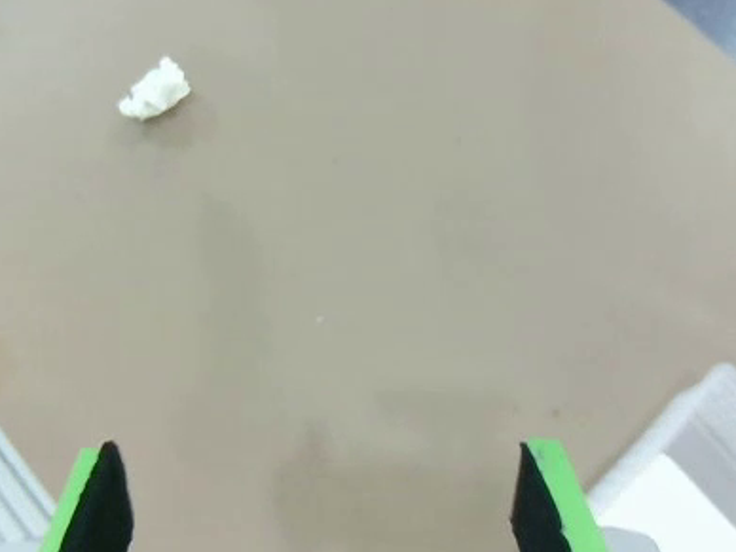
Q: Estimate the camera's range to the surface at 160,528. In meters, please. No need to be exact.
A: 0.42 meters
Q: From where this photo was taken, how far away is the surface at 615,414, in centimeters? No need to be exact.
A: 42 centimeters
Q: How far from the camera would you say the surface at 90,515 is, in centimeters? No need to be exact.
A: 11 centimeters
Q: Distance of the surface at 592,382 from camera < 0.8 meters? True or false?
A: True
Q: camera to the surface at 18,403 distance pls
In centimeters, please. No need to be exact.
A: 45 centimeters
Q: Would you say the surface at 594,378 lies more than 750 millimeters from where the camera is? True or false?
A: False
